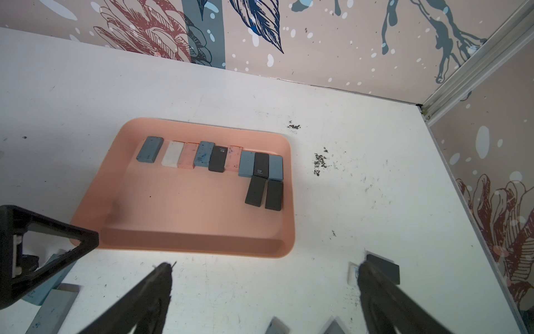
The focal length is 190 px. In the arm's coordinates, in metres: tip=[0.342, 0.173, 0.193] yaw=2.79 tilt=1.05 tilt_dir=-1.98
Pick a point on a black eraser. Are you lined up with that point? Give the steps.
Black eraser: at (275, 186)
Where the gripper would land, going straight down: (251, 288)
Gap right in the image ≈ 0.031 m
Gap up in the image ≈ 0.135 m
Image right, in the arm's axes = (cos(yaw), sin(yaw)) = (cos(2.79), sin(2.79)) = (-0.939, 0.344)
Image up, in the arm's axes = (-sin(yaw), cos(yaw)) = (-0.344, -0.939)
Move = gap right · image right + gap up · image up = 0.031 · (-0.939, 0.344) + 0.135 · (-0.344, -0.939) = (-0.076, -0.116) m
Target = tip + move = (0.342, 0.173) + (-0.076, -0.116) = (0.266, 0.057) m
Distance to move = √((-0.076)² + (-0.116)²) = 0.139 m
Lined up (within 0.02 m)? 0.139 ≥ 0.02, so no
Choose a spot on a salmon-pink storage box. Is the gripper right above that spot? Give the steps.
Salmon-pink storage box: at (153, 206)
Where the gripper would land, going straight down: (251, 288)
Gap right in the image ≈ -0.151 m
Gap up in the image ≈ 0.093 m
Image right, in the arm's axes = (cos(yaw), sin(yaw)) = (cos(2.79), sin(2.79)) = (-0.939, 0.344)
Image up, in the arm's axes = (-sin(yaw), cos(yaw)) = (-0.344, -0.939)
Move = gap right · image right + gap up · image up = -0.151 · (-0.939, 0.344) + 0.093 · (-0.344, -0.939) = (0.110, -0.139) m
Target = tip + move = (0.342, 0.173) + (0.110, -0.139) = (0.452, 0.034) m
Distance to move = √(0.110² + (-0.139)²) = 0.177 m
Lined up (within 0.02 m)? 0.177 ≥ 0.02, so no
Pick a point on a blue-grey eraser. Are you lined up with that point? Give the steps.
Blue-grey eraser: at (153, 144)
Where the gripper would land, going straight down: (251, 288)
Gap right in the image ≈ -0.178 m
Gap up in the image ≈ 0.189 m
Image right, in the arm's axes = (cos(yaw), sin(yaw)) = (cos(2.79), sin(2.79)) = (-0.939, 0.344)
Image up, in the arm's axes = (-sin(yaw), cos(yaw)) = (-0.344, -0.939)
Move = gap right · image right + gap up · image up = -0.178 · (-0.939, 0.344) + 0.189 · (-0.344, -0.939) = (0.102, -0.239) m
Target = tip + move = (0.342, 0.173) + (0.102, -0.239) = (0.444, -0.066) m
Distance to move = √(0.102² + (-0.239)²) = 0.260 m
Lined up (within 0.02 m)? 0.260 ≥ 0.02, so no
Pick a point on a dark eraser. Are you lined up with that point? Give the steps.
Dark eraser: at (217, 160)
Where the gripper would land, going straight down: (251, 288)
Gap right in the image ≈ -0.066 m
Gap up in the image ≈ 0.169 m
Image right, in the arm's axes = (cos(yaw), sin(yaw)) = (cos(2.79), sin(2.79)) = (-0.939, 0.344)
Image up, in the arm's axes = (-sin(yaw), cos(yaw)) = (-0.344, -0.939)
Move = gap right · image right + gap up · image up = -0.066 · (-0.939, 0.344) + 0.169 · (-0.344, -0.939) = (0.004, -0.181) m
Target = tip + move = (0.342, 0.173) + (0.004, -0.181) = (0.346, -0.008) m
Distance to move = √(0.004² + (-0.181)²) = 0.181 m
Lined up (within 0.02 m)? 0.181 ≥ 0.02, so no
